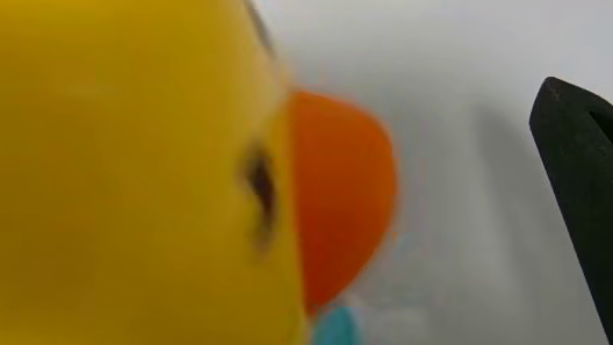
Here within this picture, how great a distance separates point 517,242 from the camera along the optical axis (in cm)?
18.8

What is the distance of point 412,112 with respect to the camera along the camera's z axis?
0.652 ft

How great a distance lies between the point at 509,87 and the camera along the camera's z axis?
8.00 inches

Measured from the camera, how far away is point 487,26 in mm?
211

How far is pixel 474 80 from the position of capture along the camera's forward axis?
0.204m

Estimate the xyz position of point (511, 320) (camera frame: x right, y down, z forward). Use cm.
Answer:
(4.4, 3.2, 17.8)

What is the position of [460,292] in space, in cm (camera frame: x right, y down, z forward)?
(3.4, 2.7, 18.0)

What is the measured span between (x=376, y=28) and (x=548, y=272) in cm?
7.5

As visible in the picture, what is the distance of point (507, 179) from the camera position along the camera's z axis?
195 mm

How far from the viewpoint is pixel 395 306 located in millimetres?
175

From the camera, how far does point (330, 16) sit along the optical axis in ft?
0.690

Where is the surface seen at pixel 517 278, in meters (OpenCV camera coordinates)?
(0.047, 0.024, 0.184)

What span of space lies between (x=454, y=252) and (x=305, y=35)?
2.71 inches

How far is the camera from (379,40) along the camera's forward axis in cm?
20.8
